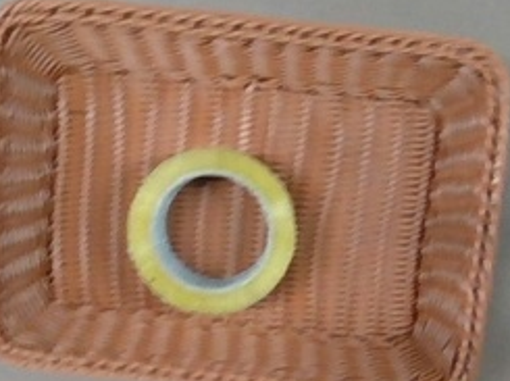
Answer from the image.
**Question:** Planning a pinch grasp: is the tape narrower than the 6.9cm finger gap?
**Answer:** No

**Question:** From where this photo was taken, how far away is the tape (centimetres)? A rough figure will do. Reply in plain English.
**Answer:** The distance from the camera to the tape comes out to 60cm.

